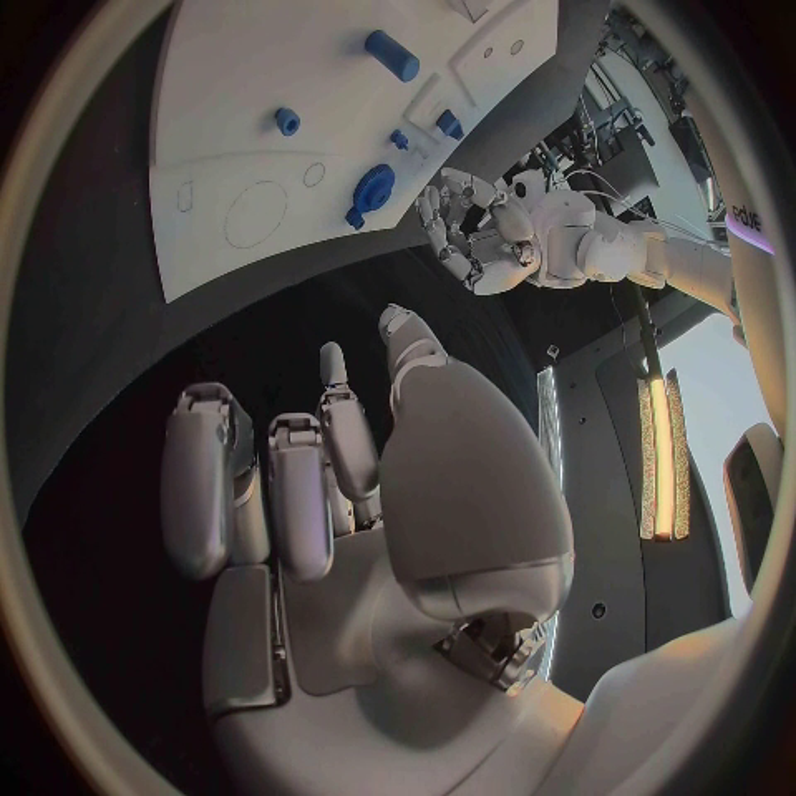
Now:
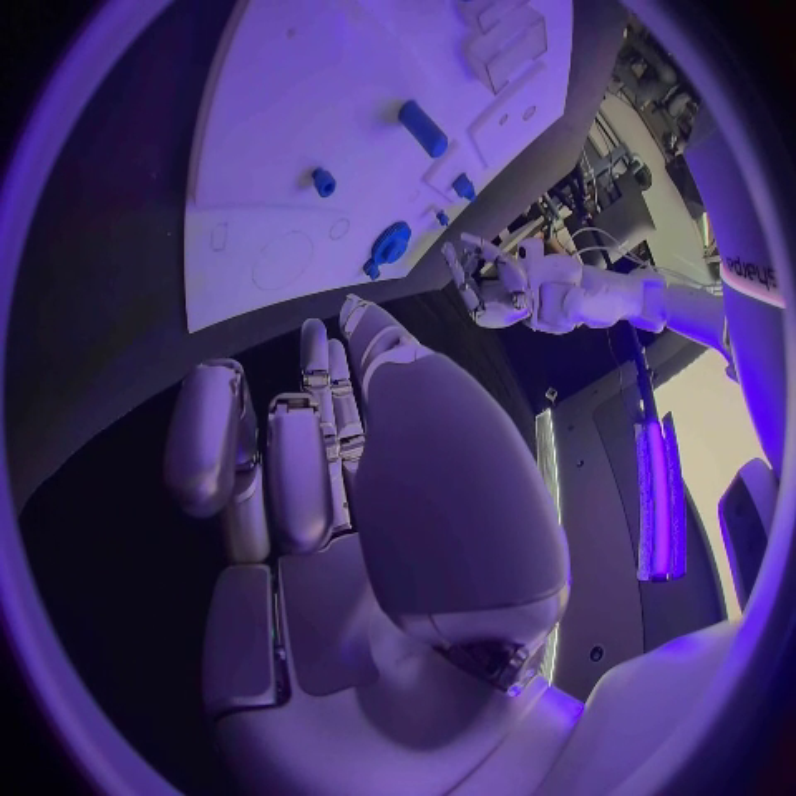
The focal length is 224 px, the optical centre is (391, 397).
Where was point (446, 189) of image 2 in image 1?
[431, 128]
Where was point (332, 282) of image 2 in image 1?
[313, 235]
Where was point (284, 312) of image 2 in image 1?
[265, 271]
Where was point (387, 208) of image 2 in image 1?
[364, 148]
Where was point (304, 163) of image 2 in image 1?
[266, 103]
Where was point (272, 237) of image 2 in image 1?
[241, 190]
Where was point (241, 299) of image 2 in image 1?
[216, 260]
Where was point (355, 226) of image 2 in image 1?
[332, 170]
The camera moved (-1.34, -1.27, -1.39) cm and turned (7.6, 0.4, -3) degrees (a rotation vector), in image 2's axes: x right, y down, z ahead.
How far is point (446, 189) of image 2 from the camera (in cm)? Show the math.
Same point in image 1: (431, 128)
Lens distortion: too large to triangulate
Estimated depth ≈ 23.8 cm
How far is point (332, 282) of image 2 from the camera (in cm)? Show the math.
Same point in image 1: (313, 235)
Lens distortion: too large to triangulate
Estimated depth ≈ 27.8 cm
